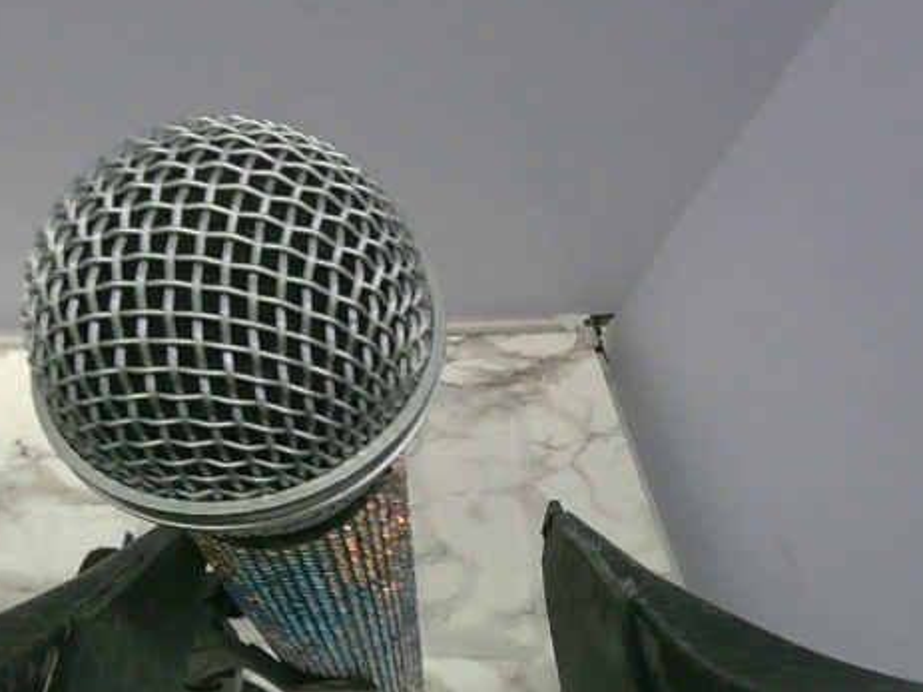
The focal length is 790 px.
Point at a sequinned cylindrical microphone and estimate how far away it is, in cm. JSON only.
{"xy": [236, 328], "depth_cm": 7.9}
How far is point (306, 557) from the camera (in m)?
0.12
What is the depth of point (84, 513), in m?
0.52
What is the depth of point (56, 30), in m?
0.39
